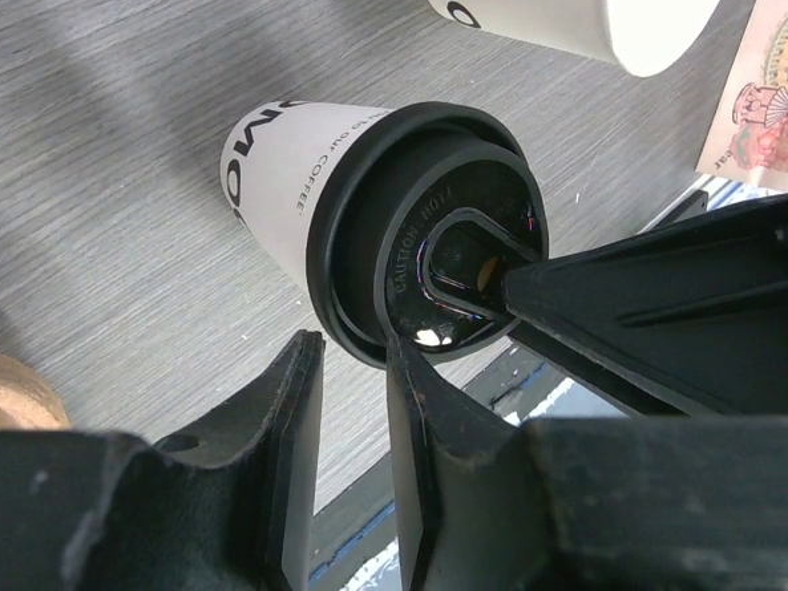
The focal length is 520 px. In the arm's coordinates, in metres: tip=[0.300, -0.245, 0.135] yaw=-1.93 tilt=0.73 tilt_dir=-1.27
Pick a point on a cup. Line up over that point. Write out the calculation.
Cup: at (626, 9)
Where the gripper would land: (337, 327)
Error right in the image ≈ 0.120 m
Error up in the image ≈ 0.085 m
Image right, in the arm's axes = (cos(yaw), sin(yaw)) = (cos(-1.93), sin(-1.93)) = (-0.352, -0.936)
Image up, in the arm's axes = (-sin(yaw), cos(yaw)) = (0.936, -0.352)
Move = error right · image right + error up · image up = 0.120 · (-0.352, -0.936) + 0.085 · (0.936, -0.352) = (0.037, -0.142) m
New position = tip + move = (0.300, -0.245) + (0.037, -0.142) = (0.337, -0.387) m
Length of the move = √(0.037² + (-0.142)²) = 0.147 m
Lined up already (within 0.02 m)? 0.147 ≥ 0.02, so no
